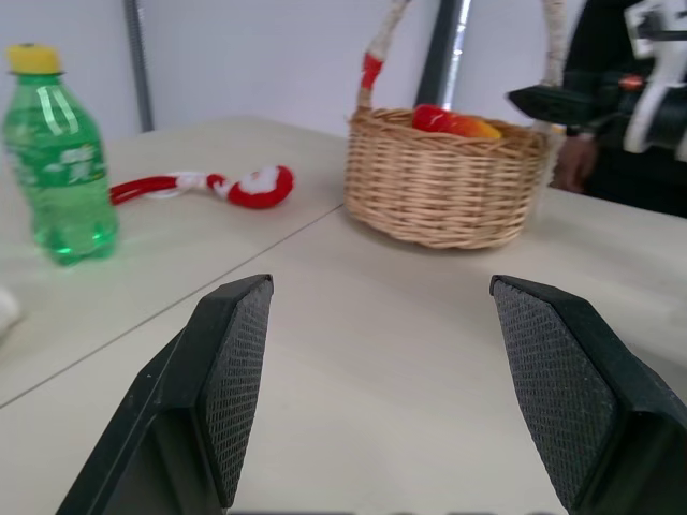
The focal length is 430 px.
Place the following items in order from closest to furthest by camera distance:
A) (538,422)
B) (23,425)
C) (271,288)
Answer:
1. (538,422)
2. (271,288)
3. (23,425)

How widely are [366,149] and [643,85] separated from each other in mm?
214

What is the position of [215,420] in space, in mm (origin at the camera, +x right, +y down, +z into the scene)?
(-20, 25, 65)

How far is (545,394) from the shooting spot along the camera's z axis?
0.079 meters

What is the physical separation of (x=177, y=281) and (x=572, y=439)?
30.8cm

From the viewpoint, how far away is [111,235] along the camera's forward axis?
0.353 m

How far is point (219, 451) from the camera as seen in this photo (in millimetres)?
66

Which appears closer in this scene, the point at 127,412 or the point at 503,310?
the point at 127,412

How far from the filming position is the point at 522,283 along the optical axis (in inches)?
3.71

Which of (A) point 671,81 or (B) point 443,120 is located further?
(B) point 443,120

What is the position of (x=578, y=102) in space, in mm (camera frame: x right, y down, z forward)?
(177, -118, 317)

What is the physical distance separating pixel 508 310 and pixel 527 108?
30.8 centimetres

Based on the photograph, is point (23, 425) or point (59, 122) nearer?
point (23, 425)

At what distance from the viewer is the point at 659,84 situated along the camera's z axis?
11.29 inches

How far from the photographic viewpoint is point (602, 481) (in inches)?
2.50

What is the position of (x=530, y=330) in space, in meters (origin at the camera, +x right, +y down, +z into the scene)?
(0.038, 0.015, 0.085)

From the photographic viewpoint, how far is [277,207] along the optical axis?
470 millimetres

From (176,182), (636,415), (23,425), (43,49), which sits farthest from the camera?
(176,182)

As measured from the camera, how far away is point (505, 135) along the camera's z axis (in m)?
0.446

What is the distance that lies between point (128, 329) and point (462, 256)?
28.4 centimetres

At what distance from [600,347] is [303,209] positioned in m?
0.416

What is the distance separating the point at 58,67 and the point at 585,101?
14.98 inches

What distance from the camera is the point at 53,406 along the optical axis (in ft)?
0.729
